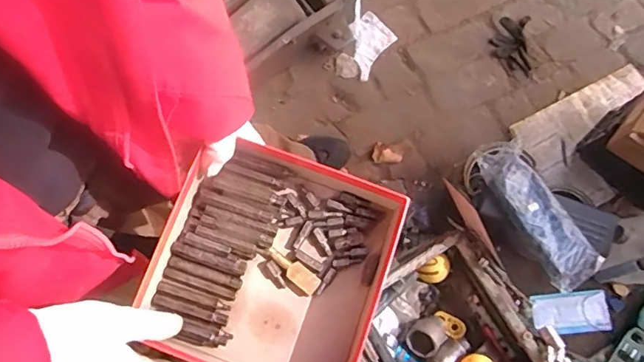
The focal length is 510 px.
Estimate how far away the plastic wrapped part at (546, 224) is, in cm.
106.9
